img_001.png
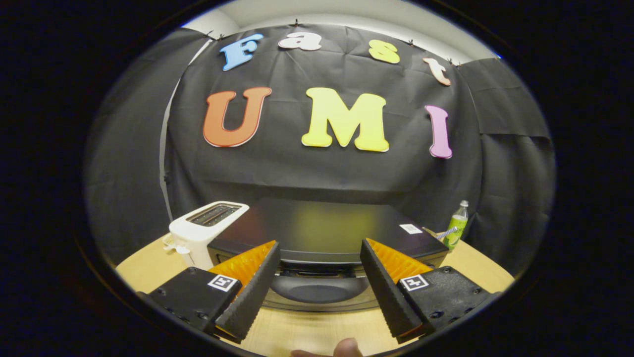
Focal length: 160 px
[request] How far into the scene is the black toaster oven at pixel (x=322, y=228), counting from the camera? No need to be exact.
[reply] about 9 inches
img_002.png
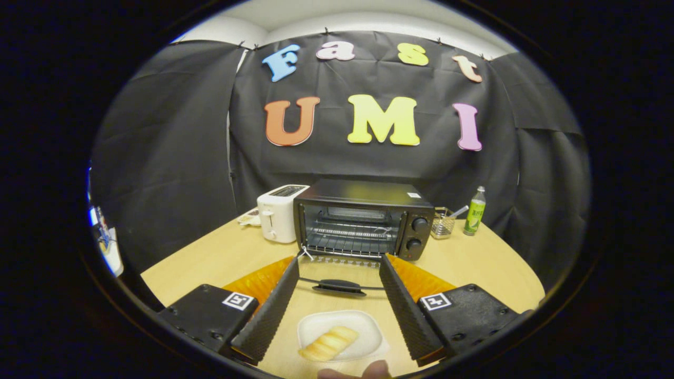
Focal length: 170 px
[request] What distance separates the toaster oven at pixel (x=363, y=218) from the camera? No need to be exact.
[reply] about 23 inches
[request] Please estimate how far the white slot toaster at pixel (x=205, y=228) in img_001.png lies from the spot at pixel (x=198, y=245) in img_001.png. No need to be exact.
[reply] about 2 inches
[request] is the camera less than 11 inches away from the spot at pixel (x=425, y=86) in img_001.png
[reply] no
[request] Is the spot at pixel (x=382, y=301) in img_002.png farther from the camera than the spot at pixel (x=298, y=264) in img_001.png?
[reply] yes
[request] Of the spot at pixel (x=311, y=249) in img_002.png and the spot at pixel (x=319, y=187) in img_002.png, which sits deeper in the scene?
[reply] the spot at pixel (x=319, y=187) in img_002.png
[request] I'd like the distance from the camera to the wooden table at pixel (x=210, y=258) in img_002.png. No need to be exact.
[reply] about 14 inches
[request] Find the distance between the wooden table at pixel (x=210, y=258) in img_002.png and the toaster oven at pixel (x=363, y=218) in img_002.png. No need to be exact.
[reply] about 21 inches
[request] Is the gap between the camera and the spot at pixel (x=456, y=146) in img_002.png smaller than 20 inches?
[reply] no
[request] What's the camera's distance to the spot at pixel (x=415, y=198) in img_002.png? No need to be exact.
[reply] about 15 inches
